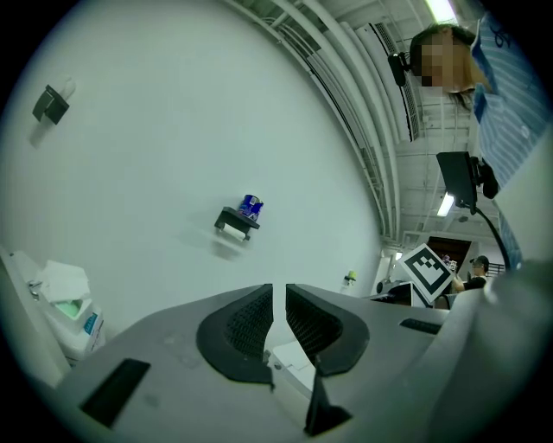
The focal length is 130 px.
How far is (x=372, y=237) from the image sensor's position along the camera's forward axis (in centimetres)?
243.6

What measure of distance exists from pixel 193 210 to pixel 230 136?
1.297 feet

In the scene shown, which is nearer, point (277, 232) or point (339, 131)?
point (277, 232)

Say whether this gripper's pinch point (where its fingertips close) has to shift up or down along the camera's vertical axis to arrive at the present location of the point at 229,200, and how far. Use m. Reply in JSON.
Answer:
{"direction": "up", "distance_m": 0.148}

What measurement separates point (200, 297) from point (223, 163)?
0.641m

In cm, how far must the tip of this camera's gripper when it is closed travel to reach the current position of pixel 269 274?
71.8

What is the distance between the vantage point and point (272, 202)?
74.8 cm

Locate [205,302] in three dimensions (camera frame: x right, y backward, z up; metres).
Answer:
(-0.047, -0.070, -0.053)

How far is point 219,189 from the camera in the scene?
1.827ft

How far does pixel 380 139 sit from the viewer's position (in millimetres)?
1191

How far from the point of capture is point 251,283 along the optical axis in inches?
27.11

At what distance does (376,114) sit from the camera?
0.961 metres

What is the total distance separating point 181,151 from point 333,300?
65.7 cm

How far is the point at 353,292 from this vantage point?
1.988 m

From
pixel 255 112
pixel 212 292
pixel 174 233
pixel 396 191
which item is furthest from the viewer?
pixel 396 191

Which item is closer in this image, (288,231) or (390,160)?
(288,231)

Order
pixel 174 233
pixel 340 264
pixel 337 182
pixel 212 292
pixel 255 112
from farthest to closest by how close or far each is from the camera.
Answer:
pixel 340 264
pixel 337 182
pixel 255 112
pixel 212 292
pixel 174 233

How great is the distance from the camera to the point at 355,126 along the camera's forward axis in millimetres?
1195

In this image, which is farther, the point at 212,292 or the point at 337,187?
the point at 337,187

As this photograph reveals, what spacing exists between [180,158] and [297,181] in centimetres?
68.9

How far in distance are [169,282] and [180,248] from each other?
16.0 cm

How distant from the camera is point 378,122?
102.7cm

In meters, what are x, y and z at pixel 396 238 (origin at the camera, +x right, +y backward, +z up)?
(3.247, -2.850, -0.494)

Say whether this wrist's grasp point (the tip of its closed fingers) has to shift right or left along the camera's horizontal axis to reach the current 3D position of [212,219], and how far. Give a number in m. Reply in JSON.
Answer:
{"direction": "left", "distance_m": 0.299}

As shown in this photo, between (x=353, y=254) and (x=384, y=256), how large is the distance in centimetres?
336.7

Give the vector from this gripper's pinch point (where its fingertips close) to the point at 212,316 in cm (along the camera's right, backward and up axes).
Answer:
(-4.4, 5.2, 0.1)

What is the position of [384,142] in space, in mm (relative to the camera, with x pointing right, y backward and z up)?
(1305, -1185, 955)
